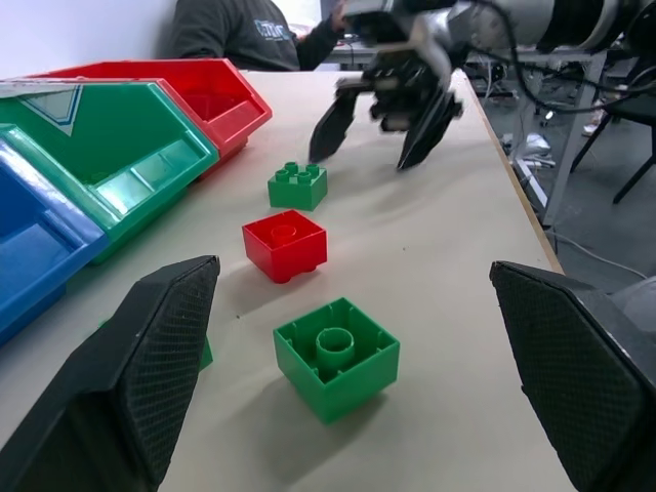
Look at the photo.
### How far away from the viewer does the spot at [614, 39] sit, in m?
0.337

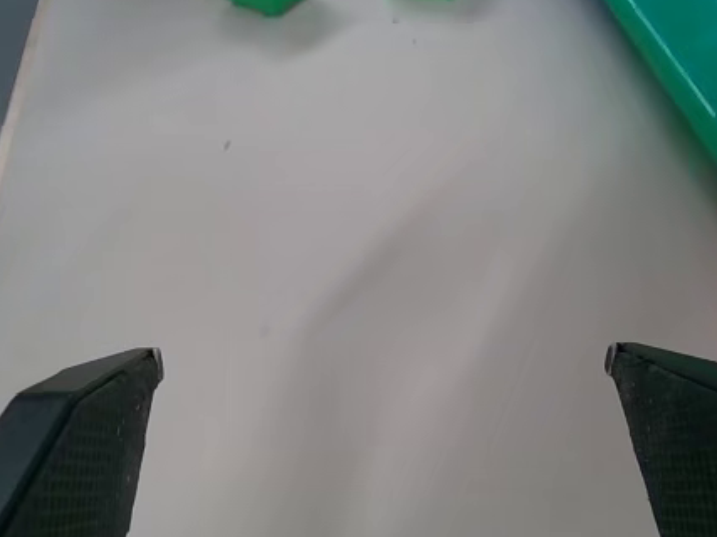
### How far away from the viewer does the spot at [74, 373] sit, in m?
0.083

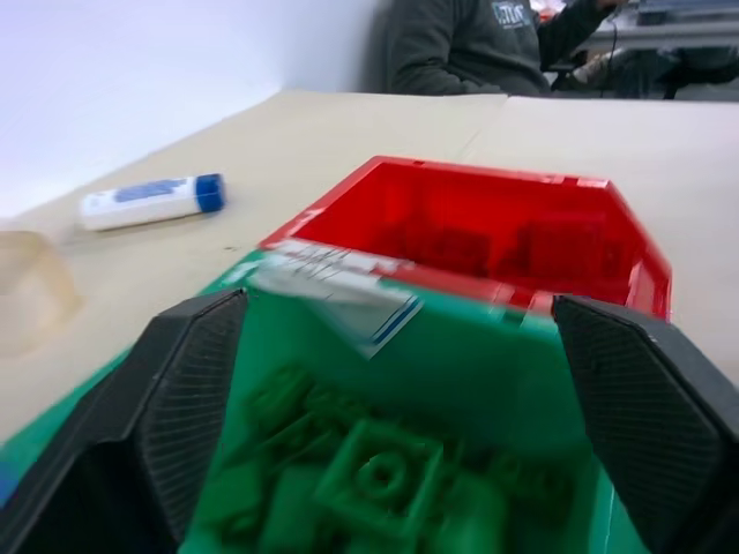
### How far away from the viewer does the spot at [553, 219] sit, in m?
0.241

